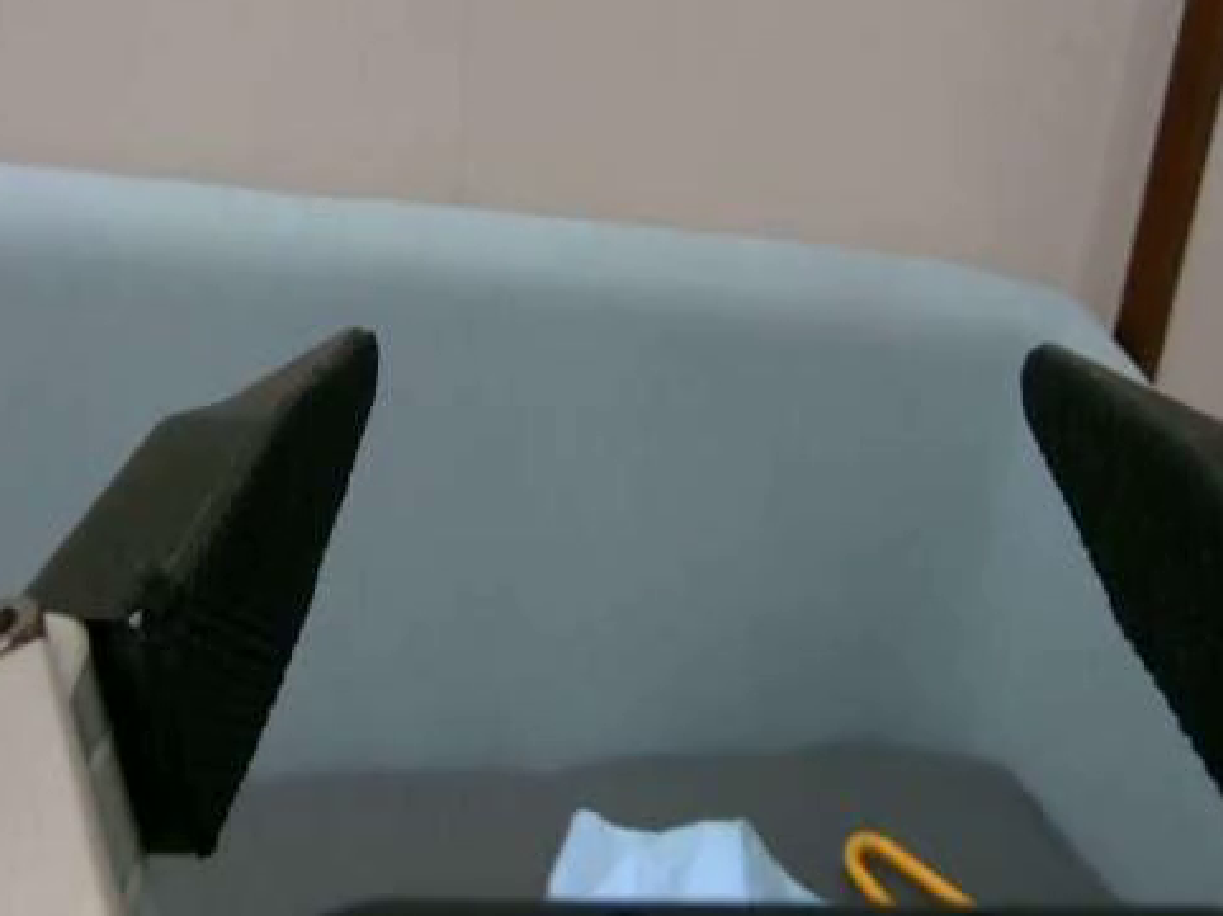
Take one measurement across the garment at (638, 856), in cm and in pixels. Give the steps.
True span: about 16.4 cm
Edge pixels: (557, 856), (778, 858)
Span in pixels = sqrt((778 - 557)^2 + (858 - 856)^2) = 221 px
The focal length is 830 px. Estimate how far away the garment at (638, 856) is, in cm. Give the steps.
Distance = focal length * true span / span in pixels = 830 * 16.4 / 221 = 61.6 cm
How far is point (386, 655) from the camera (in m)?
0.719
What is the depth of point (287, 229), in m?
0.676
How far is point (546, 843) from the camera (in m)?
0.670
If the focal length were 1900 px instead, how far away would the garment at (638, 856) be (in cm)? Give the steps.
Distance = focal length * true span / span in pixels = 1900 * 16.4 / 221 = 141.0 cm
